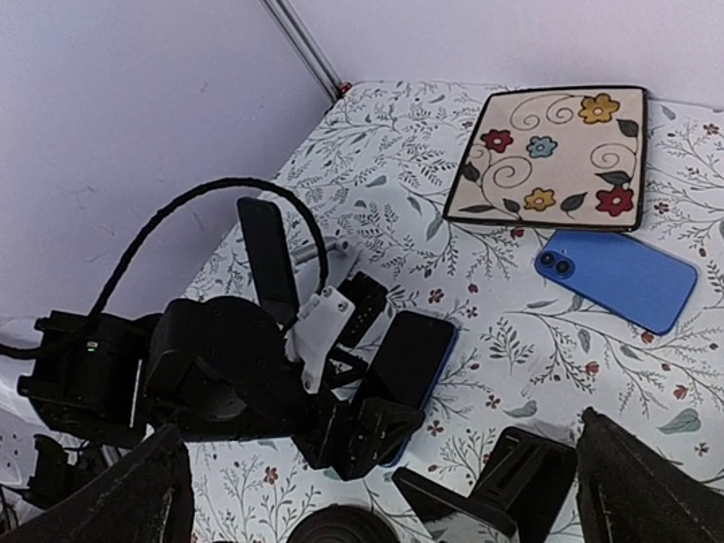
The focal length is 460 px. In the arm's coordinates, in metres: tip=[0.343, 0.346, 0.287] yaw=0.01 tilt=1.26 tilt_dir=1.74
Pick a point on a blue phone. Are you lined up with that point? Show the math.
Blue phone: pixel (627, 277)
Going straight down, the gripper lands at: (551, 521)
Gap right in the picture ≈ 0.108 m
Gap up in the picture ≈ 0.183 m
Picture right, in the arm's axes = (cos(yaw), sin(yaw)) = (cos(0.01), sin(0.01)) = (1.000, 0.010)
Picture up, in the arm's axes = (-sin(yaw), cos(yaw)) = (-0.010, 1.000)
Move = gap right × picture right + gap up × picture up = 0.108 × (1.000, 0.010) + 0.183 × (-0.010, 1.000) = (0.106, 0.184) m
New position = tip + move = (0.343, 0.346) + (0.106, 0.184) = (0.449, 0.530) m
Length of the move = √(0.106² + 0.184²) = 0.212 m
Lined up (within 0.02 m)? 0.212 ≥ 0.02, so no
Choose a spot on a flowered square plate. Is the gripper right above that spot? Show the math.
Flowered square plate: pixel (554, 159)
Going straight down, the gripper lands at: (551, 521)
Gap right in the picture ≈ 0.087 m
Gap up in the picture ≈ 0.349 m
Picture right, in the arm's axes = (cos(yaw), sin(yaw)) = (cos(0.01), sin(0.01)) = (1.000, 0.010)
Picture up, in the arm's axes = (-sin(yaw), cos(yaw)) = (-0.010, 1.000)
Move = gap right × picture right + gap up × picture up = 0.087 × (1.000, 0.010) + 0.349 × (-0.010, 1.000) = (0.084, 0.350) m
New position = tip + move = (0.343, 0.346) + (0.084, 0.350) = (0.427, 0.696) m
Length of the move = √(0.084² + 0.350²) = 0.360 m
Lined up (within 0.02 m)? 0.360 ≥ 0.02, so no
